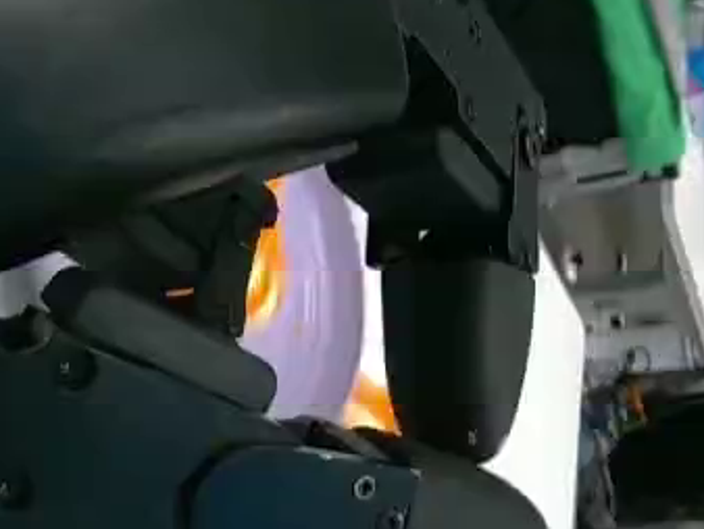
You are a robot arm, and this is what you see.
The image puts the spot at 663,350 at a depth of 257.9 cm.
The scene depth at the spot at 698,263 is 125.9 cm.
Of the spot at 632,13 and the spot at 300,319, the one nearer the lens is the spot at 300,319.
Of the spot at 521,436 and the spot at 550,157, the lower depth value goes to the spot at 521,436.
